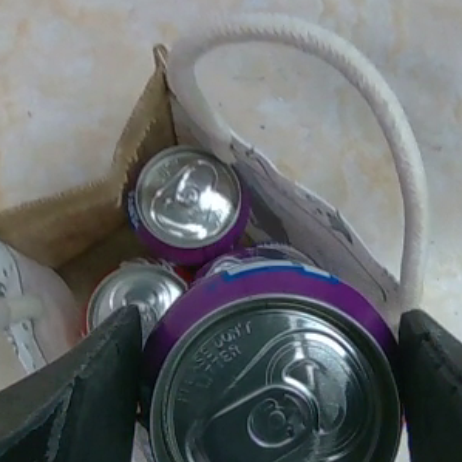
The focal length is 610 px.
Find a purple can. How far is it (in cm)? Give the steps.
Location: (187, 201)
Opposite edges: (137, 181), (242, 233)
Apparent span = sqrt((242 - 137)^2 + (233 - 181)^2) = 117 px
Actual span ≈ 6.0 cm
Distance from the camera = focal length * actual span / apparent span = 610 * 6.0 / 117 = 31.3 cm
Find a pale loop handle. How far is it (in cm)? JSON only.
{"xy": [258, 27], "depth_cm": 19.8}
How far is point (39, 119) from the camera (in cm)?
42.7
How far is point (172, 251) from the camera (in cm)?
31.0
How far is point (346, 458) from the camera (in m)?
0.126
